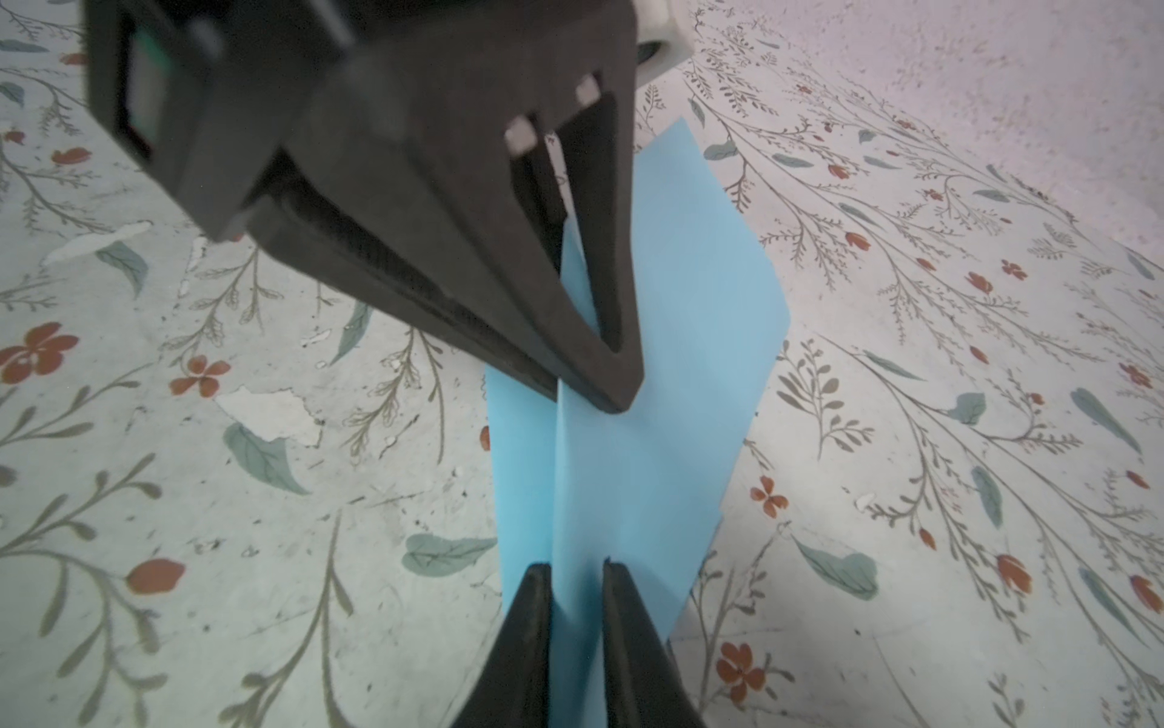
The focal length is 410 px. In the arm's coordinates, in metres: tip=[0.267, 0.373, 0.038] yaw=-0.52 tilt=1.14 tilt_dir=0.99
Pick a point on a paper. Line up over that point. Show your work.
Paper: pixel (640, 466)
Spot straight below the gripper: (575, 586)
Gap right in the image ~ 0.018 m
Gap up in the image ~ 0.029 m
Image right, in the arm's axes = (cos(yaw), sin(yaw)) = (cos(-0.52), sin(-0.52)) = (0.868, -0.497)
Image up, in the arm's axes = (-sin(yaw), cos(yaw)) = (0.497, 0.868)
Move = gap right * image right + gap up * image up = 0.018 * (0.868, -0.497) + 0.029 * (0.497, 0.868) = (0.030, 0.016) m
Goal = tip + move = (0.267, 0.373) + (0.030, 0.016) = (0.297, 0.389) m
Length of the move = sqrt(0.030**2 + 0.016**2) = 0.034 m
Lined up already (within 0.02 m)? 0.034 >= 0.02, so no
